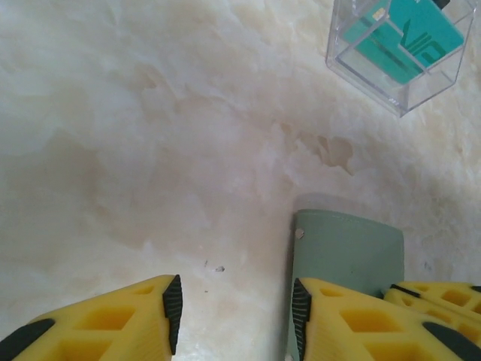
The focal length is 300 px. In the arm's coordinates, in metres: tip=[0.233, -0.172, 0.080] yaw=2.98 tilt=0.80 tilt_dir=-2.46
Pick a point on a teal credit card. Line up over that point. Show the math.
Teal credit card: pixel (419, 31)
Going straight down, the gripper lands at: (162, 262)
Gap right in the picture ≈ 0.184 m
Gap up in the picture ≈ 0.167 m
Picture right, in the arm's axes = (cos(yaw), sin(yaw)) = (cos(2.98), sin(2.98)) = (-0.987, 0.161)
Picture up, in the arm's axes = (-sin(yaw), cos(yaw)) = (-0.161, -0.987)
Move = gap right × picture right + gap up × picture up = 0.184 × (-0.987, 0.161) + 0.167 × (-0.161, -0.987) = (-0.208, -0.135) m
Target = tip + move = (0.233, -0.172) + (-0.208, -0.135) = (0.025, -0.307) m
Length of the move = √((-0.208)² + (-0.135)²) = 0.248 m
Already lined up (within 0.02 m)? 0.248 ≥ 0.02, so no
